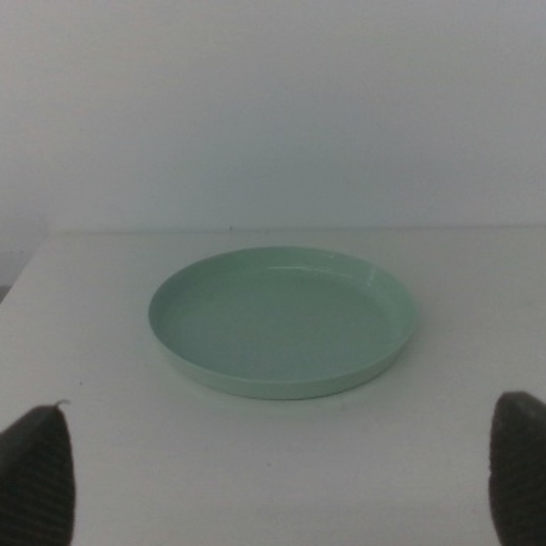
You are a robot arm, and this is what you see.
> Along the approach direction, how far must the gripper still advance to reach the mint green dish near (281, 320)? I need it in millimeters. No need to be exact. Say it as you would aloud.
Three hundred thirty-six millimetres
